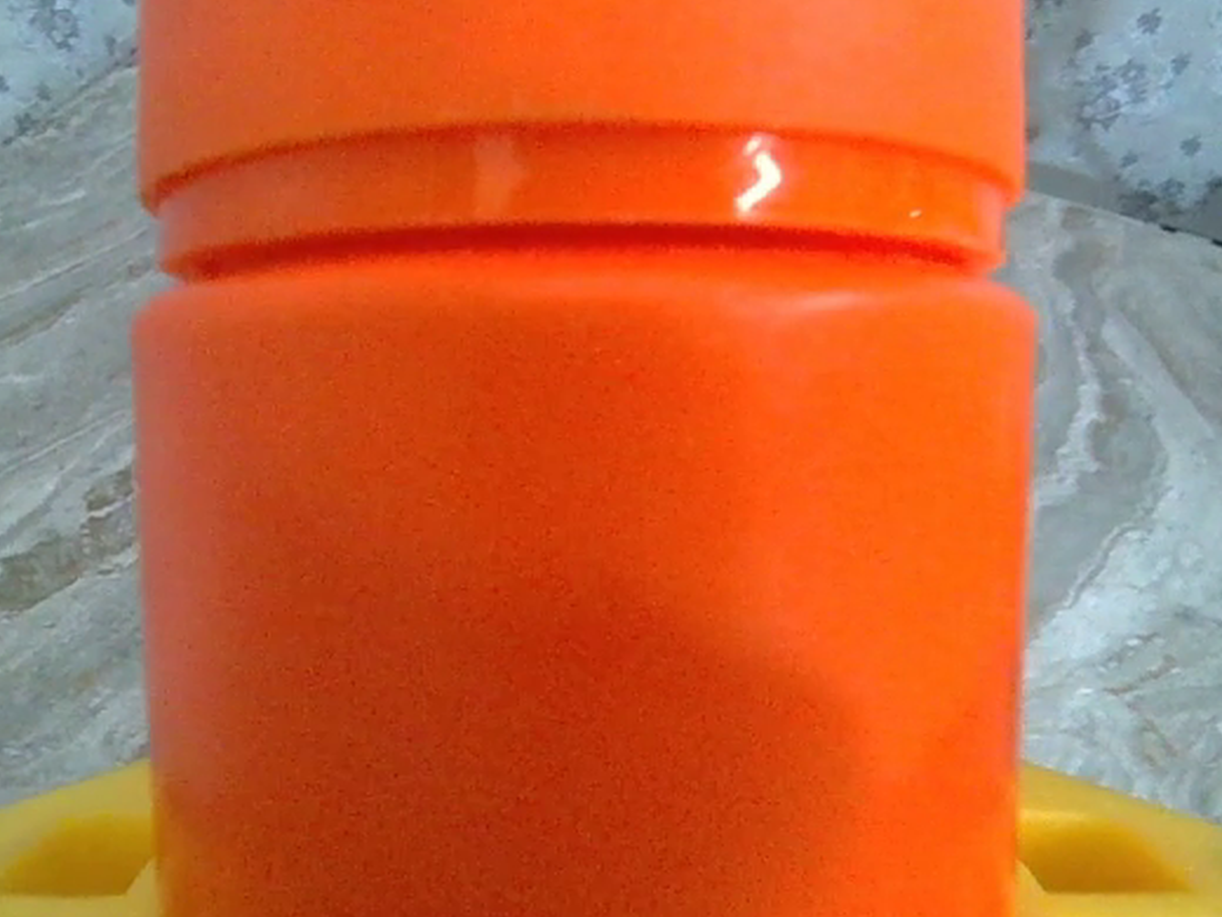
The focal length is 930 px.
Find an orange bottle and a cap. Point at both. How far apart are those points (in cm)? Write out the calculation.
Orange bottle: pixel (581, 365), depth ≈ 4.4 cm
Cap: pixel (388, 45), depth ≈ 4.5 cm
Gap in the image plane ≈ 1.8 cm
Depth gap = 4.5 - 4.4 = 0.1 cm
Distance = √(gap in the image plane² + depth gap²) = √(1.8² + 0.1²) = 1.8 cm
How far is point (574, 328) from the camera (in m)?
0.044
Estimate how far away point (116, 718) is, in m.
0.321
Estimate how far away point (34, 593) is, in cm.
34.9
